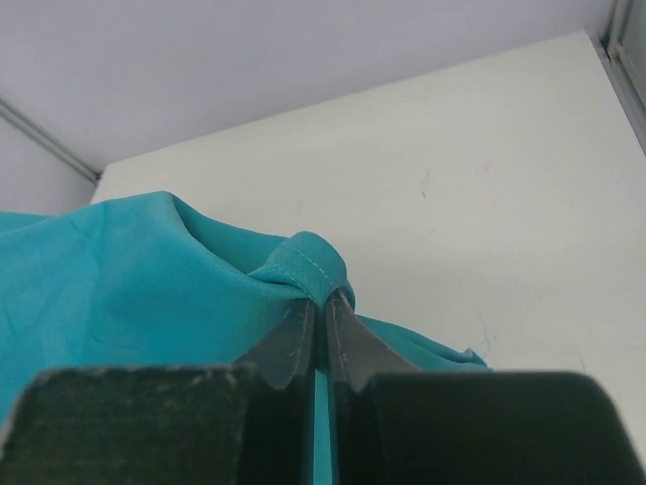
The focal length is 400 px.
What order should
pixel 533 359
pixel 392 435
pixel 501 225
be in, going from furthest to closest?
1. pixel 501 225
2. pixel 533 359
3. pixel 392 435

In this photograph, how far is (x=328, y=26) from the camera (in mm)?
696

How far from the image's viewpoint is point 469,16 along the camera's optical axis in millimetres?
672

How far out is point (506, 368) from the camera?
0.46m

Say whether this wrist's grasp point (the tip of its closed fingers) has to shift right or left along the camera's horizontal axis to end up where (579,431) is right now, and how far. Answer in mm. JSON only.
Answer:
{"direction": "right", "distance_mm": 20}

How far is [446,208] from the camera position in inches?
24.05

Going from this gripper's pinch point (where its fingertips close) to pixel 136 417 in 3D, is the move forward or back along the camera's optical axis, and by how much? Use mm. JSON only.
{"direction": "back", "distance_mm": 120}

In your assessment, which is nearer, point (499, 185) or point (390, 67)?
point (499, 185)

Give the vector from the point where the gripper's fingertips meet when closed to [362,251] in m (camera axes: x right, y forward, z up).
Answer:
(0.061, 0.473, 0.011)

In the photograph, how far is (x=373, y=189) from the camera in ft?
2.23

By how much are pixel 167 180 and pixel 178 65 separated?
0.25 m

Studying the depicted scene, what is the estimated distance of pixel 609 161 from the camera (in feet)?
1.84

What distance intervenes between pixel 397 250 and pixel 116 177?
0.76 metres

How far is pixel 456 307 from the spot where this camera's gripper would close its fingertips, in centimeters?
42.0

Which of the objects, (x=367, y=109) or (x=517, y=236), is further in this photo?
(x=367, y=109)

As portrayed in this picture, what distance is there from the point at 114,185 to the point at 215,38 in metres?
0.46

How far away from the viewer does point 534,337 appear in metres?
0.47

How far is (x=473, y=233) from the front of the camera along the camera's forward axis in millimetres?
573

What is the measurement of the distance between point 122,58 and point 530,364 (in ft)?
2.87

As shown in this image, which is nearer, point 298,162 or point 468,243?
point 468,243

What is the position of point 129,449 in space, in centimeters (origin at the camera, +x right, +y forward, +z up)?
(-1.4, 2.8, -1.5)

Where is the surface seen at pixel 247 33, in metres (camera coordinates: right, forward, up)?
(-0.142, 0.713, 0.390)

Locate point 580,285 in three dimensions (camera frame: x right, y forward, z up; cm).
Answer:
(31.6, 48.1, -4.8)

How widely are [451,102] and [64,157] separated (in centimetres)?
94.1

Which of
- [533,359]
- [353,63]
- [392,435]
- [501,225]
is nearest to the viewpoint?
[392,435]

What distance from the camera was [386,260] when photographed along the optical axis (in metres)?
0.60

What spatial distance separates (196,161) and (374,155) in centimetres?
42.9
